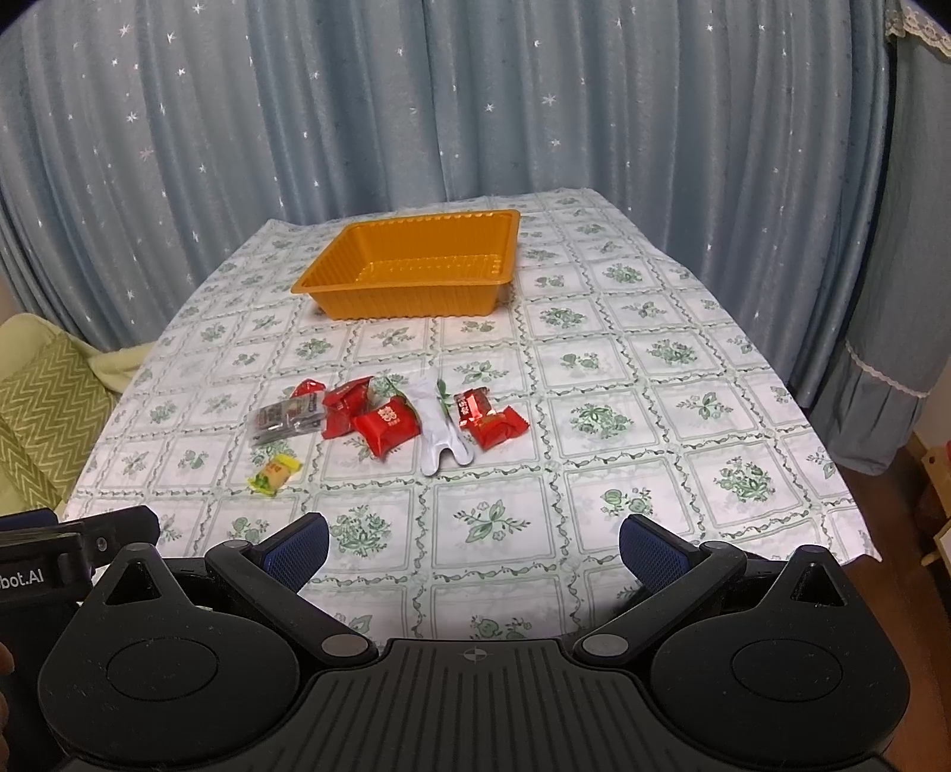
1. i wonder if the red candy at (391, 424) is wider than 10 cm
no
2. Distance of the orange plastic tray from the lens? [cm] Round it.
64
